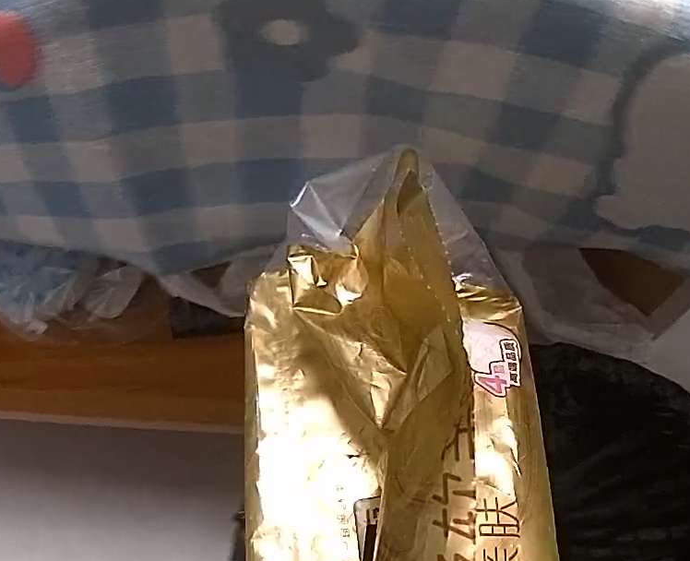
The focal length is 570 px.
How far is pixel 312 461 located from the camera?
129mm

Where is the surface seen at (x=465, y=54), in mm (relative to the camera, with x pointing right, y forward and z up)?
(24, 111, 48)

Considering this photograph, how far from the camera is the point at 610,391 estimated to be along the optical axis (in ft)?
0.902

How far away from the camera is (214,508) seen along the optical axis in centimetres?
45.9

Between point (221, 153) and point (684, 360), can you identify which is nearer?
point (221, 153)

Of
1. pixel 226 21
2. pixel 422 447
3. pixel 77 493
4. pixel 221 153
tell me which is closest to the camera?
pixel 422 447

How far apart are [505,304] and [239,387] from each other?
227 mm

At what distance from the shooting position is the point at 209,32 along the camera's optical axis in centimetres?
10.7

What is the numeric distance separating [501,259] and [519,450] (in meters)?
0.162

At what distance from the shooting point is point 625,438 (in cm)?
29.4

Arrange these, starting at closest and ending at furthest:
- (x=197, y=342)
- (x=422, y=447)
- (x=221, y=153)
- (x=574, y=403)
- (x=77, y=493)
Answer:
(x=422, y=447), (x=221, y=153), (x=574, y=403), (x=197, y=342), (x=77, y=493)

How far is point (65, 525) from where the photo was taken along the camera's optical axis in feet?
1.431

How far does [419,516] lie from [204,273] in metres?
0.279

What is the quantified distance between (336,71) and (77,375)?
308mm

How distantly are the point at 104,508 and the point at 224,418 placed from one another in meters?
0.209

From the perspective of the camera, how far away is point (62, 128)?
12.0 centimetres

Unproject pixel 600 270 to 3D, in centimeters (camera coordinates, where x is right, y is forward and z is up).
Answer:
(14.5, 30.2, 1.0)

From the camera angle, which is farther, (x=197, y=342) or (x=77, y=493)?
(x=77, y=493)

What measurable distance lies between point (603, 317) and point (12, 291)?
1.165 feet

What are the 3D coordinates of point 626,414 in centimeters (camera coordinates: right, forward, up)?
(15.7, 28.2, -6.9)

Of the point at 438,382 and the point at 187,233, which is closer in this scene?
the point at 438,382

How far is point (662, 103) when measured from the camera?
0.371 ft

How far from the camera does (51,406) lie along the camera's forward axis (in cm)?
33.9
